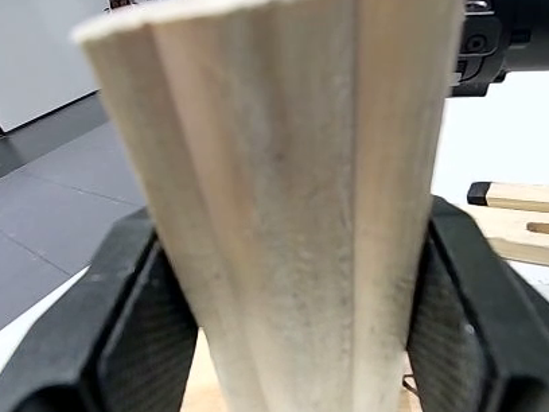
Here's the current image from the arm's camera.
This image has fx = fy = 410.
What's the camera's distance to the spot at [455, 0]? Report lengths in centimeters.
4.7 cm
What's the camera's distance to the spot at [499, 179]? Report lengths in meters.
0.340 m
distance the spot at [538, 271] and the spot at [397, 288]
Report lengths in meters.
0.238 m
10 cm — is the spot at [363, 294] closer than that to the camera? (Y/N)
Y
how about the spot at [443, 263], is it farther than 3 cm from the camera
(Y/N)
Y
